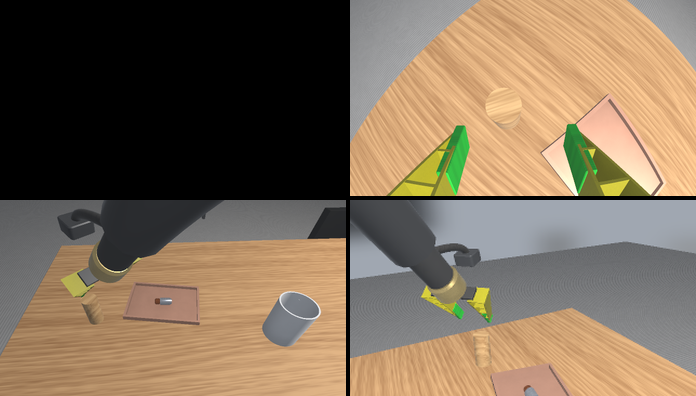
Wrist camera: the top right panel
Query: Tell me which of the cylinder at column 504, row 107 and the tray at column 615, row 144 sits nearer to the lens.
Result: cylinder
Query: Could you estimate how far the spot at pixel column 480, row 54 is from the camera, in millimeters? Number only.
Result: 266
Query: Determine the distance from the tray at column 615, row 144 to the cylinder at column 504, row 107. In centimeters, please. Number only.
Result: 17.9
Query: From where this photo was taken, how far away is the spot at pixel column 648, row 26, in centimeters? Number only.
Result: 30.4
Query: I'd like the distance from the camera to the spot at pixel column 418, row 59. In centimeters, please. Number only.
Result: 26.1
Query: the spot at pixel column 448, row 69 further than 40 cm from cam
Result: No
